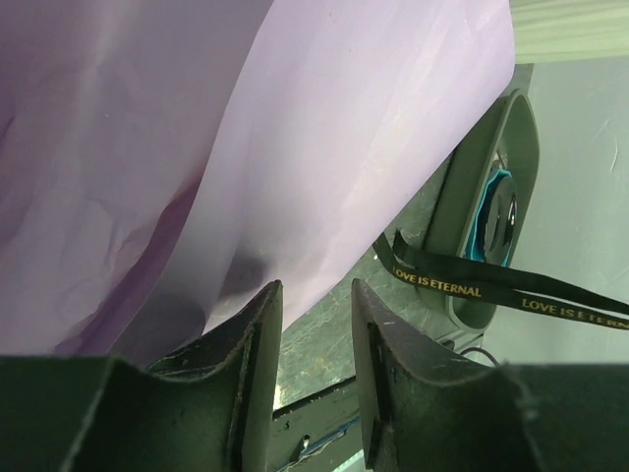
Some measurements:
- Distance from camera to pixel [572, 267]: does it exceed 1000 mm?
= No
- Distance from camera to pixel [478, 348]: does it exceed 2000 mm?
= No
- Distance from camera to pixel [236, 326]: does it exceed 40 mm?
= Yes
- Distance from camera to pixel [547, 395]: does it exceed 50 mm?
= No
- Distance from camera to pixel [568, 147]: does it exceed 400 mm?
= Yes
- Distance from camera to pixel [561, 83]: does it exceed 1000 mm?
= No
